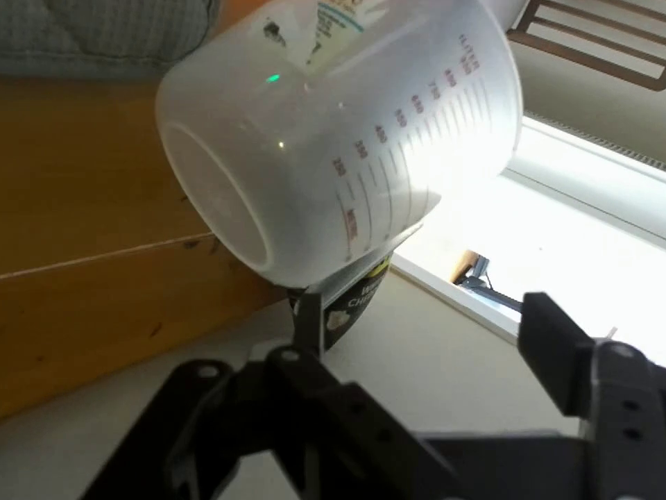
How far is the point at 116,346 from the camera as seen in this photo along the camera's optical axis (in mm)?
295

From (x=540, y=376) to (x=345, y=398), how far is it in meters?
0.084

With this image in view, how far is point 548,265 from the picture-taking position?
1362mm

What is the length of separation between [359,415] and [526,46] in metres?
1.798

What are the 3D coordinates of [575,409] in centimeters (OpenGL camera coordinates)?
(6.4, -4.2, -13.4)

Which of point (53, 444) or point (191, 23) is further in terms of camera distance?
point (53, 444)

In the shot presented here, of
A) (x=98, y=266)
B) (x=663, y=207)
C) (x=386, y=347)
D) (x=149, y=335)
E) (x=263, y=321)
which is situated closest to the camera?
(x=98, y=266)

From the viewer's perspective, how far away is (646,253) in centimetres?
121.4

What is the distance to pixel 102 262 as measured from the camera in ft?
0.837

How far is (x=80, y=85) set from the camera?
201mm

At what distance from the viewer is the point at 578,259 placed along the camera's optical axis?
1305 mm

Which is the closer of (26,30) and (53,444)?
(26,30)

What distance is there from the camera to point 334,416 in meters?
0.091

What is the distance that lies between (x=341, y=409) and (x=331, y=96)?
11.9 centimetres

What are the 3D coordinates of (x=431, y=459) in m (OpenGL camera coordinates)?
(0.015, -0.032, -0.078)

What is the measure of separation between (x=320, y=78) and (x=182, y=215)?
138mm

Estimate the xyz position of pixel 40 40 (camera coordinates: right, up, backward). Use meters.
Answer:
(-0.100, 0.071, -0.174)

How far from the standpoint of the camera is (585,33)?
1491 mm

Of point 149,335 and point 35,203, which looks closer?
point 35,203

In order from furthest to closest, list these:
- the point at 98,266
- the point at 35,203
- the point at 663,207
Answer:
the point at 663,207
the point at 98,266
the point at 35,203

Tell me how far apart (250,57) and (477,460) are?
0.148 meters

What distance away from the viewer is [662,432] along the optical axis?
0.087 m

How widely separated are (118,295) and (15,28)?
14.7 centimetres
